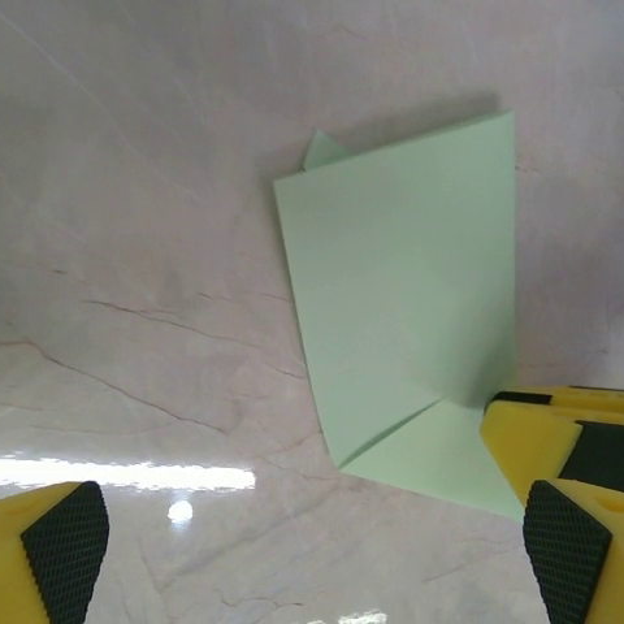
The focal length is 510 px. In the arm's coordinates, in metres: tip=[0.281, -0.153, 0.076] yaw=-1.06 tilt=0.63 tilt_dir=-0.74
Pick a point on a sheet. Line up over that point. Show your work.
Sheet: at (401, 286)
Where the gripper would land: (189, 395)
Offset right in the image ≈ 0.075 m
Offset up in the image ≈ 0.021 m
Image right, in the arm's axes = (cos(yaw), sin(yaw)) = (cos(-1.06), sin(-1.06)) = (0.489, -0.872)
Image up, in the arm's axes = (-sin(yaw), cos(yaw)) = (0.872, 0.489)
Move = offset right × image right + offset up × image up = 0.075 × (0.489, -0.872) + 0.021 × (0.872, 0.489) = (0.055, -0.055) m
Goal = tip + move = (0.281, -0.153) + (0.055, -0.055) = (0.336, -0.208) m
Length of the move = √(0.055² + (-0.055)²) = 0.078 m
Lined up already (within 0.02 m)? 0.078 ≥ 0.02, so no
